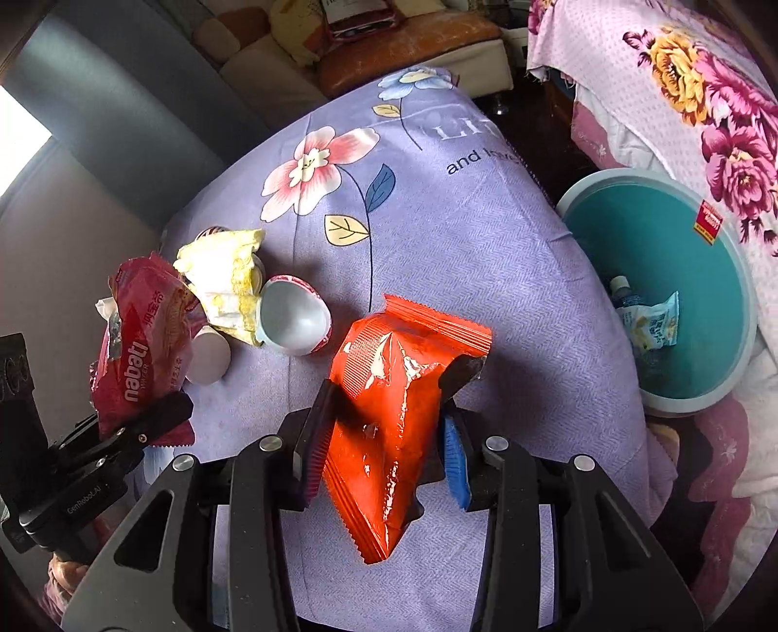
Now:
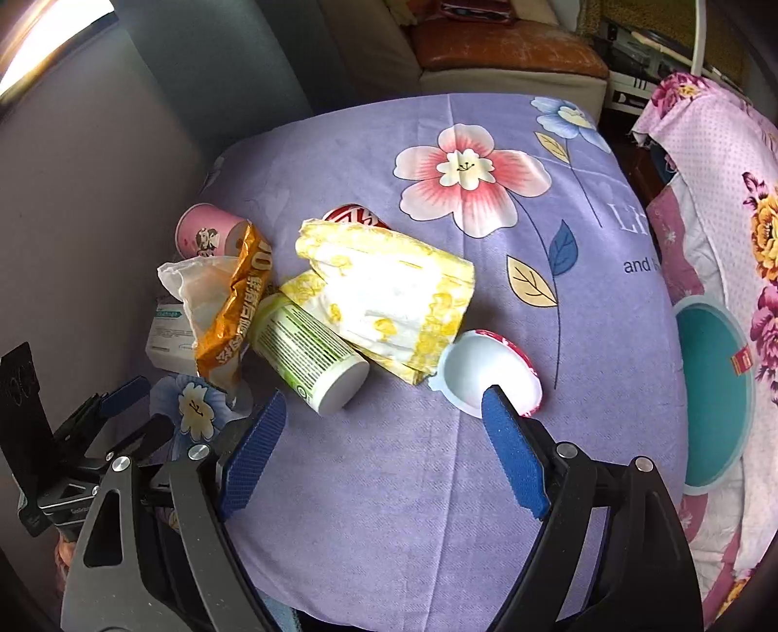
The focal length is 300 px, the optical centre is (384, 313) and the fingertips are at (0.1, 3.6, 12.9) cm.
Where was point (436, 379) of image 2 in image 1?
[258, 331]
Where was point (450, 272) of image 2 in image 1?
[242, 242]
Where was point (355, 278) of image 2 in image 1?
[197, 273]
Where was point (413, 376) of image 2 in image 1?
[250, 337]
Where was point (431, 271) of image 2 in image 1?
[232, 246]
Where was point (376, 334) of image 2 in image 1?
[215, 309]
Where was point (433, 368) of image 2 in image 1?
[256, 324]
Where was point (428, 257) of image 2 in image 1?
[232, 237]
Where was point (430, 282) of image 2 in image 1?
[230, 255]
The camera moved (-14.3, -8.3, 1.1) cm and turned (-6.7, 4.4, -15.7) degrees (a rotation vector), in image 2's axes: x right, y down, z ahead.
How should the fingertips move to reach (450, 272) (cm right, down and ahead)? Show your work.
Match in image 1: (242, 242)
Lens distortion: too large to triangulate
Estimated depth ≈ 17.7 cm
Right of the camera = (x − centre x) × depth ÷ focal length = (450 − 384) × 17.7 ÷ 300 = 3.9 cm
Down from the camera = (y − centre y) × depth ÷ focal length = (272 − 313) × 17.7 ÷ 300 = -2.4 cm
Offset = (right, down, depth) − fingertips = (3.9, -2.4, 17.7) − (0.1, 3.6, 12.9) = (3.8, -6.0, 4.8) cm
Would the fingertips close on that exact spot? no
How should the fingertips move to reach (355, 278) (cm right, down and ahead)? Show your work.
Match in image 1: (197, 273)
Lens distortion: too large to triangulate
Estimated depth ≈ 19.2 cm
Right of the camera = (x − centre x) × depth ÷ focal length = (355 − 384) × 19.2 ÷ 300 = -1.9 cm
Down from the camera = (y − centre y) × depth ÷ focal length = (278 − 313) × 19.2 ÷ 300 = -2.2 cm
Offset = (right, down, depth) − fingertips = (-1.9, -2.2, 19.2) − (0.1, 3.6, 12.9) = (-2.0, -5.8, 6.3) cm
Would the fingertips close on that exact spot? no
